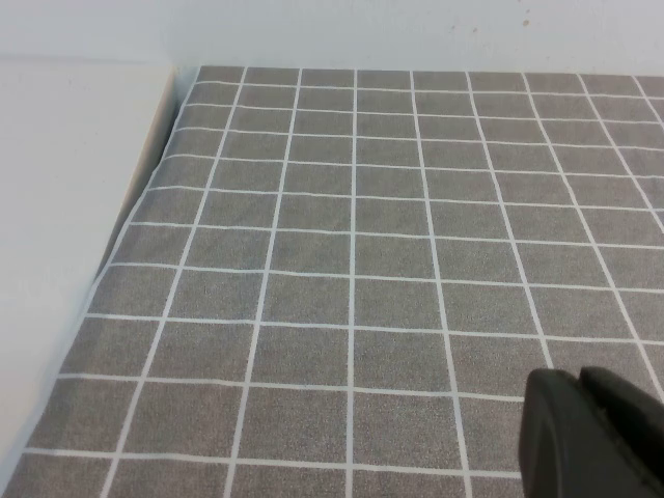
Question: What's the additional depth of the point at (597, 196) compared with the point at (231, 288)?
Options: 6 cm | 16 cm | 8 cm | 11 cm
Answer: 8 cm

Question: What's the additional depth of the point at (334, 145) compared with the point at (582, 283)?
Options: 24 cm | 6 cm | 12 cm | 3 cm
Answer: 12 cm

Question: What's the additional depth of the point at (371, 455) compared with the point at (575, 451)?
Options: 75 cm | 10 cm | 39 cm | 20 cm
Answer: 20 cm

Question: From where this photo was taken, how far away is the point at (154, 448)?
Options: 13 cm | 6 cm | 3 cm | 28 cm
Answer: 28 cm

